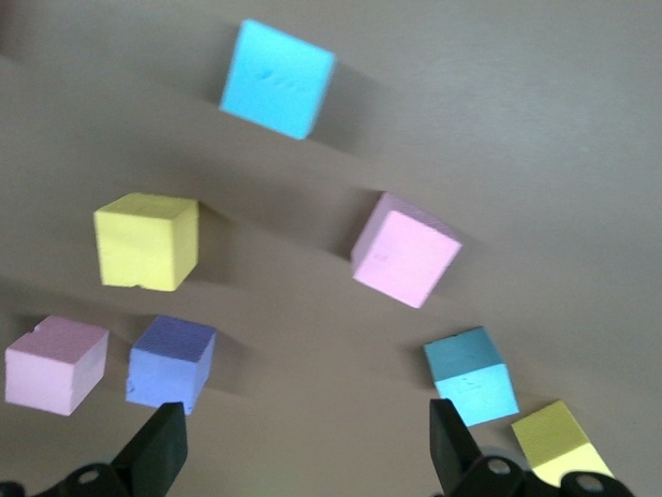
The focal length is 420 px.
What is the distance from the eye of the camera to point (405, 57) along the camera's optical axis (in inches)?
12.55

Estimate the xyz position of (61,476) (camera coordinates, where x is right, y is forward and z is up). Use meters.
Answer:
(-0.327, 0.501, -0.277)

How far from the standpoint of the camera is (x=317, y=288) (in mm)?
394

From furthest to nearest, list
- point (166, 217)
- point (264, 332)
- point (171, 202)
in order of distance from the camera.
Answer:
point (264, 332) > point (171, 202) > point (166, 217)

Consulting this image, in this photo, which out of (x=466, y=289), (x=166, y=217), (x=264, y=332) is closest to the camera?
(x=166, y=217)

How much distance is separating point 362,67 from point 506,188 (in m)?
0.157

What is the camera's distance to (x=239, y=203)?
367 mm

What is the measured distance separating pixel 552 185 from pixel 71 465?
0.608m

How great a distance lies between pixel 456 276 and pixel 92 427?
17.21 inches

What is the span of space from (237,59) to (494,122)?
0.203m

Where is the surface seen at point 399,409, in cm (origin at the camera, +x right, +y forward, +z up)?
(7.4, 44.2, -17.3)

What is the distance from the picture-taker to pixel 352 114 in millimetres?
336

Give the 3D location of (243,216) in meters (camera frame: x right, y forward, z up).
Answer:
(-0.078, 0.371, 0.029)

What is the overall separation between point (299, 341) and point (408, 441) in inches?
6.87

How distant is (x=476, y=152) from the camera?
34.2 cm

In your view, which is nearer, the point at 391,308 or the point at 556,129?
the point at 556,129

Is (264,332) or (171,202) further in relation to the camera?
(264,332)

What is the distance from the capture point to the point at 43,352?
1.222 ft

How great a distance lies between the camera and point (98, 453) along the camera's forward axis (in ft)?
1.592

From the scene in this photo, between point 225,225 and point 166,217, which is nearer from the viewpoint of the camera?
point 166,217

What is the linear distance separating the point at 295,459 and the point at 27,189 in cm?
39.0

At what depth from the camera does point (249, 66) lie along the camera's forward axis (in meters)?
0.271

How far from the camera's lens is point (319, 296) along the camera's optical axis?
39.7 centimetres
